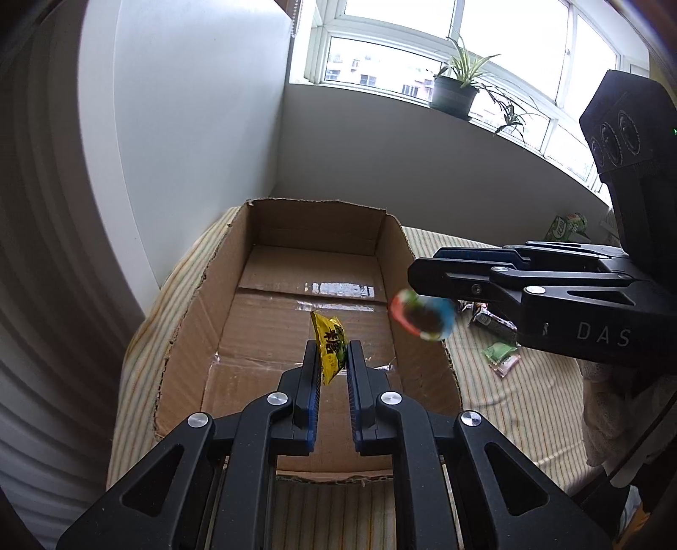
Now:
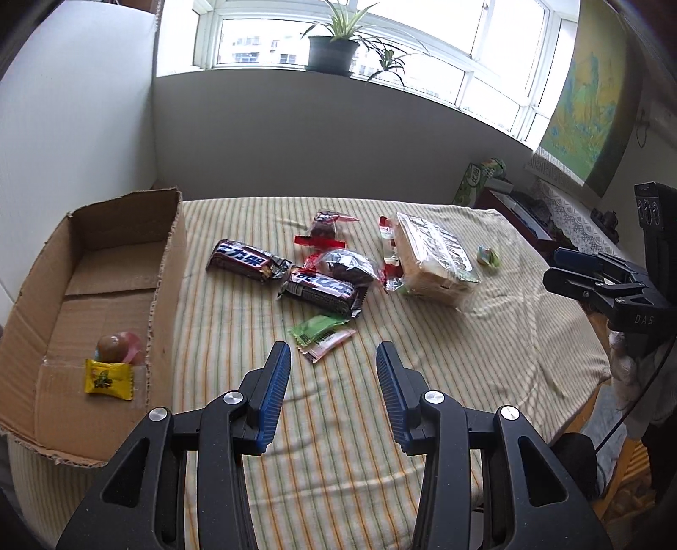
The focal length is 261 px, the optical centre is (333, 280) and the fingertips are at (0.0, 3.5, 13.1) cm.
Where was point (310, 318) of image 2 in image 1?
[493, 344]
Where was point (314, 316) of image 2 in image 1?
[495, 343]
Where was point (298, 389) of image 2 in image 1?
[495, 396]
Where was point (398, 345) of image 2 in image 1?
[542, 369]
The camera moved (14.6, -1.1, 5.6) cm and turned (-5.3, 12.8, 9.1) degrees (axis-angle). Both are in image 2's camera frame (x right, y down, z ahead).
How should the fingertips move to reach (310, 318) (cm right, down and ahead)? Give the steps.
Same point in image 1: (493, 344)
Lens distortion: too large to triangulate
Depth by eye ~ 23.0 cm
Right of the camera = (x - centre x) * depth / focal length = (310 - 333) * 23.0 / 261 = -2.0 cm
Down from the camera = (y - centre y) * depth / focal length = (318 - 280) * 23.0 / 261 = 3.3 cm
Offset = (right, down, depth) - fingertips = (-2.0, 3.3, 23.0) - (0.0, 3.5, 13.1) = (-2.0, -0.2, 9.9) cm
Would closing now pinch that exact spot? no
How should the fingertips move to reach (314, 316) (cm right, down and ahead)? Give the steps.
Same point in image 1: (495, 343)
Lens distortion: too large to triangulate
Depth by eye ~ 23.2 cm
Right of the camera = (x - centre x) * depth / focal length = (314 - 333) * 23.2 / 261 = -1.7 cm
Down from the camera = (y - centre y) * depth / focal length = (316 - 280) * 23.2 / 261 = 3.2 cm
Offset = (right, down, depth) - fingertips = (-1.7, 3.2, 23.2) - (0.0, 3.5, 13.1) = (-1.7, -0.3, 10.1) cm
Would closing now pinch that exact spot? no
